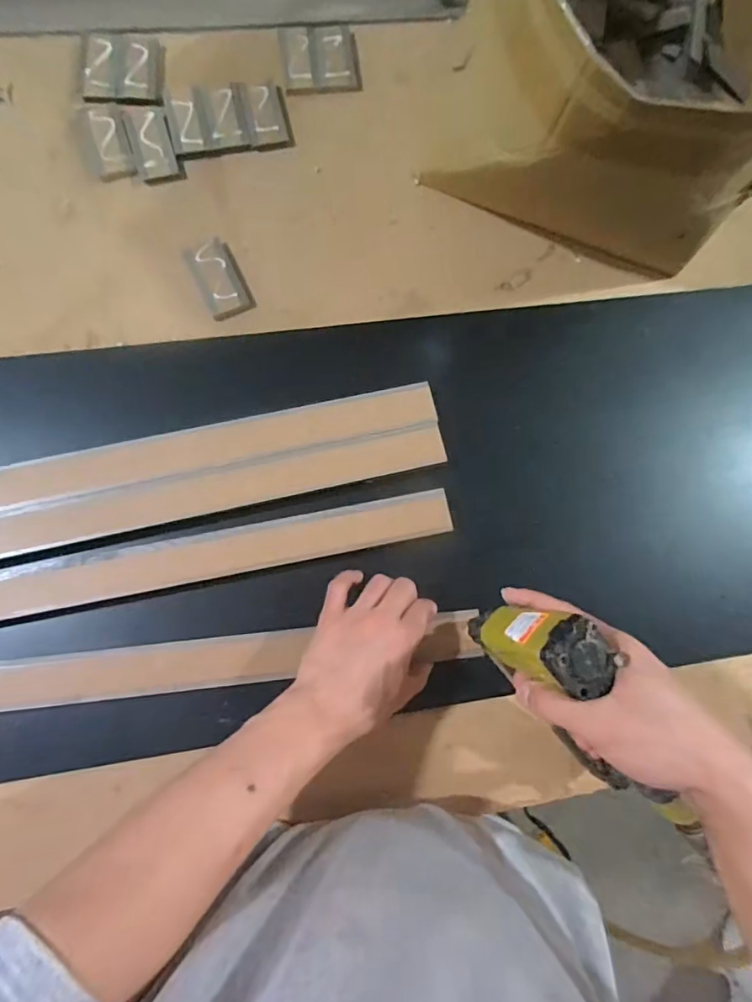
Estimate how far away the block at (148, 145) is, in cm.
52.5
